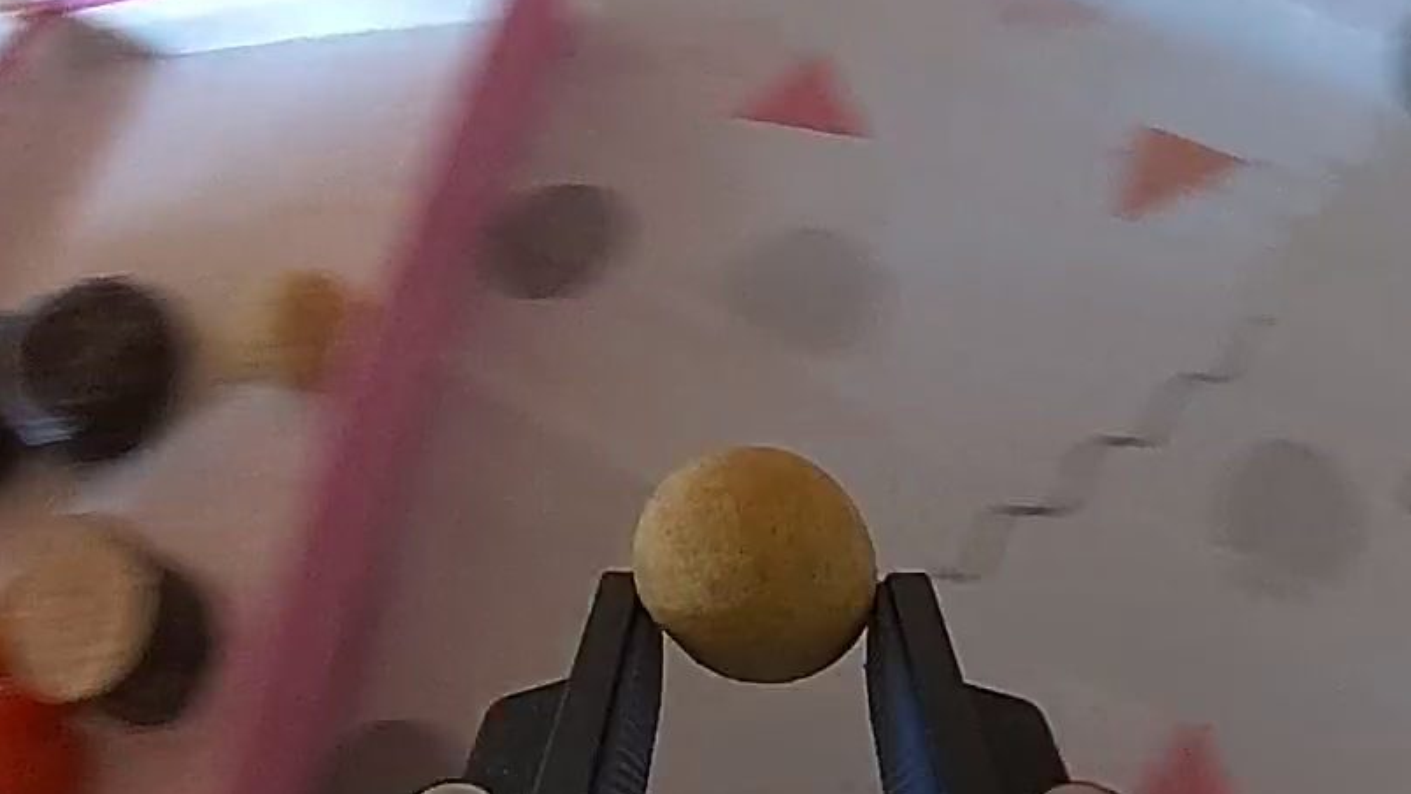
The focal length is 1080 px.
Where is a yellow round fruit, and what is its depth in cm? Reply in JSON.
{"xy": [750, 552], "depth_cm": 10.4}
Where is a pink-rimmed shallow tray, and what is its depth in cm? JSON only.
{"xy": [204, 132], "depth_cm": 26.6}
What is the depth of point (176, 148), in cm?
26.6
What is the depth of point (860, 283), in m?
0.21
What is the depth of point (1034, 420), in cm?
19.3
